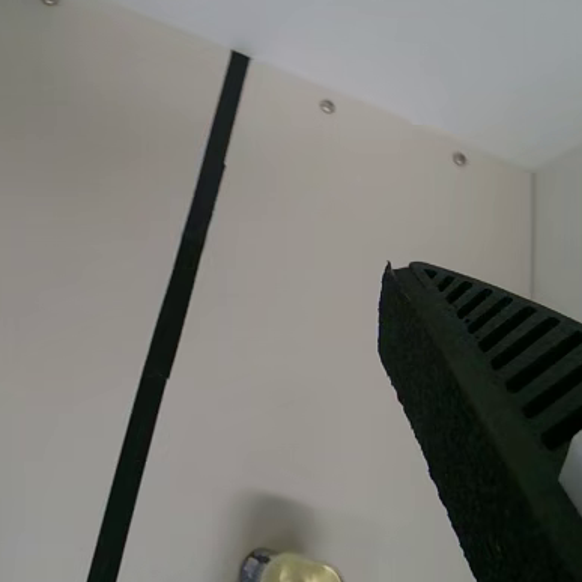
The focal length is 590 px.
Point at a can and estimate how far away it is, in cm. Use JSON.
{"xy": [272, 579], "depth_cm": 34.7}
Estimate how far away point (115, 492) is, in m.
0.380
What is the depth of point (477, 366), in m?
0.082
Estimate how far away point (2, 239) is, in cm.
41.4
